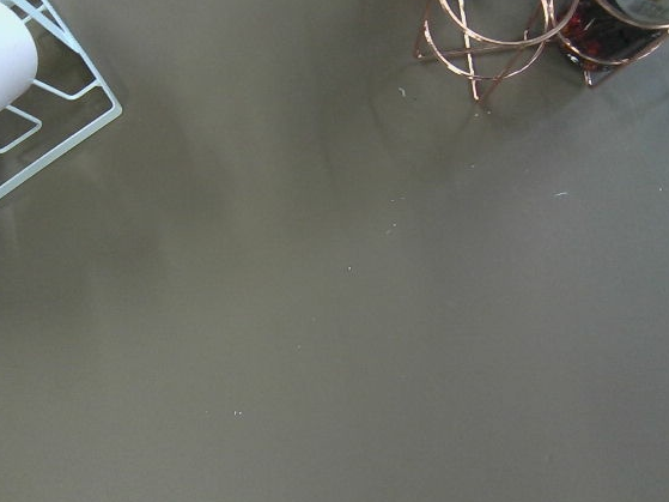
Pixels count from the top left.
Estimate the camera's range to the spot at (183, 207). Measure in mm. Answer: Approximately 445mm
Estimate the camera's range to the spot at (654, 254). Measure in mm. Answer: Approximately 431mm
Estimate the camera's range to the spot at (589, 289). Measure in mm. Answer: Approximately 432mm
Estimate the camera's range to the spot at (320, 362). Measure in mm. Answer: Approximately 436mm
